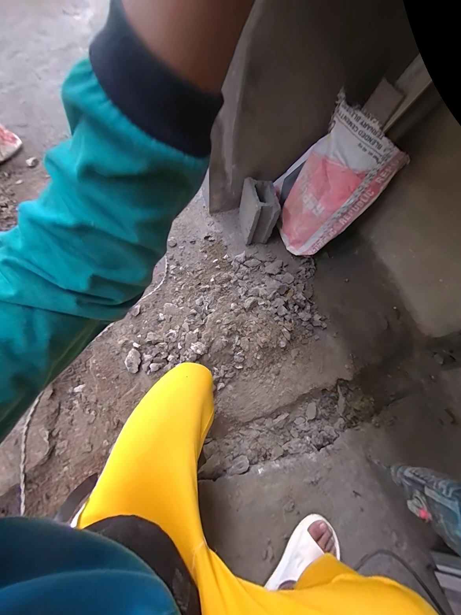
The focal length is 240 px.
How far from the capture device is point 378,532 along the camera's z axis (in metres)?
0.625

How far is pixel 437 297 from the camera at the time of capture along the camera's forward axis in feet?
2.450

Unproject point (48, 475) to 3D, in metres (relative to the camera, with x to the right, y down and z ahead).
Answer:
(-0.507, 0.467, 0.668)

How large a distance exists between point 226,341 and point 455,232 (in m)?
0.741

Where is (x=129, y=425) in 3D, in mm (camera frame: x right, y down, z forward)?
(-212, 247, 503)

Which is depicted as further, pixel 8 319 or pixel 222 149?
pixel 222 149

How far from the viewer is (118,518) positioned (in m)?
0.370

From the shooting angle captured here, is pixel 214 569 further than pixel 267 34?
No

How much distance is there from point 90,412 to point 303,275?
863 millimetres

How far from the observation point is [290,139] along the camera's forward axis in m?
0.815

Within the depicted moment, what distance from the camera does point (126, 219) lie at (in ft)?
0.476

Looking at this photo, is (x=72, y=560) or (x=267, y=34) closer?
(x=72, y=560)

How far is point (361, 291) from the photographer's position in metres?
0.935

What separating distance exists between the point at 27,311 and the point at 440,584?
1.043m

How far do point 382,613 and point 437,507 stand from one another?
7.62 inches

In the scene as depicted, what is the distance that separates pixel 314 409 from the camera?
767mm

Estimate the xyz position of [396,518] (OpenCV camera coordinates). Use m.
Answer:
(0.445, 0.564, 0.643)

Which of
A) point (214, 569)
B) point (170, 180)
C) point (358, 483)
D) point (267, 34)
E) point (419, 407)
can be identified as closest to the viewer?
point (170, 180)

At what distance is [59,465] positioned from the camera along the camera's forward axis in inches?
26.90

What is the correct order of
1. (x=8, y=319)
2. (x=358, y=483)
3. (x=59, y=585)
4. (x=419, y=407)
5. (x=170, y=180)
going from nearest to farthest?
(x=170, y=180)
(x=8, y=319)
(x=59, y=585)
(x=358, y=483)
(x=419, y=407)

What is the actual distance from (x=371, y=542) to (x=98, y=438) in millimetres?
798

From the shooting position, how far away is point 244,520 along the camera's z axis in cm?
62.6

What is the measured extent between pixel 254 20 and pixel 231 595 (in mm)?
1031
